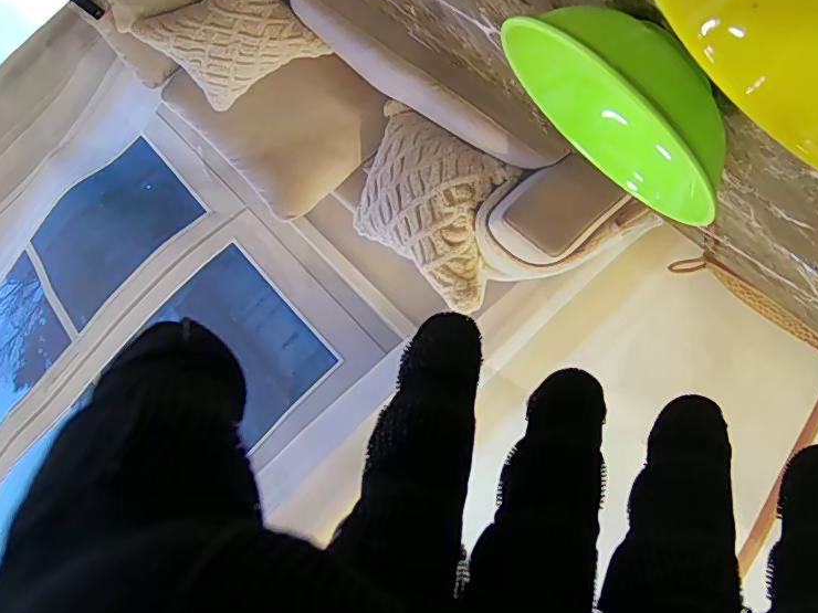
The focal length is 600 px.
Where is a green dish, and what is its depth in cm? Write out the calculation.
Pixel: (611, 77)
Edge pixels: (544, 16), (719, 183)
Size in the image = √((719 − 544)² + (183 − 16)²) = 242 px
Physical size ≈ 11.0 cm
Distance from the camera = focal length × physical size ÷ size in the image = 600 × 11.0 ÷ 242 = 27.3 cm
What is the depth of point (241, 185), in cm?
73.1
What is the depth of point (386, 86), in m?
0.73
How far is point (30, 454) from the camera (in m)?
0.67
